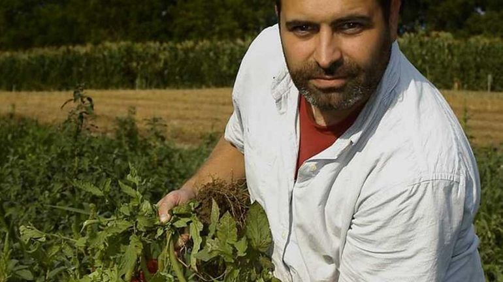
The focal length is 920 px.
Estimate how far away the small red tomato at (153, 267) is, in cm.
238.9
